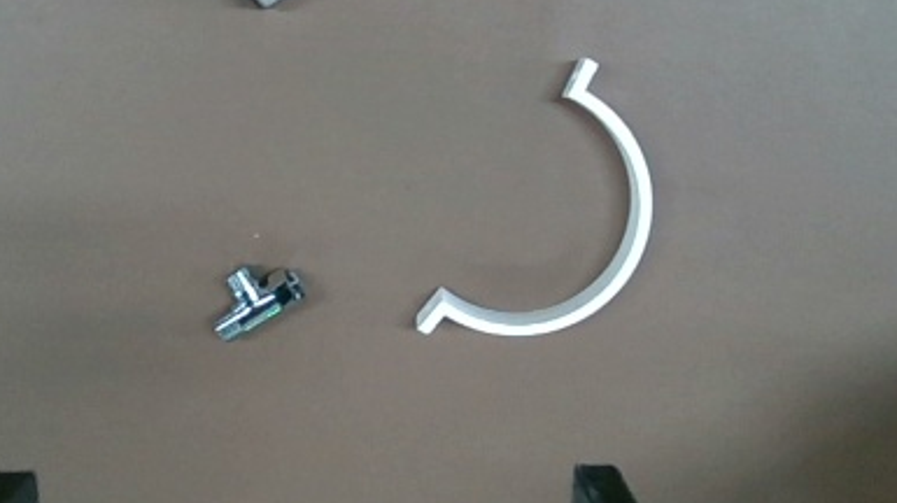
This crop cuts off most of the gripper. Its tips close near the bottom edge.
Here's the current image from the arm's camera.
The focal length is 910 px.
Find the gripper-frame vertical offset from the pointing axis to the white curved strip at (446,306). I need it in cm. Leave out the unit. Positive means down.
6.9
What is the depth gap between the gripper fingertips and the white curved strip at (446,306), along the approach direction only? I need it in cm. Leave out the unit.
38.7
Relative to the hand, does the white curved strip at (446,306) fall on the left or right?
right
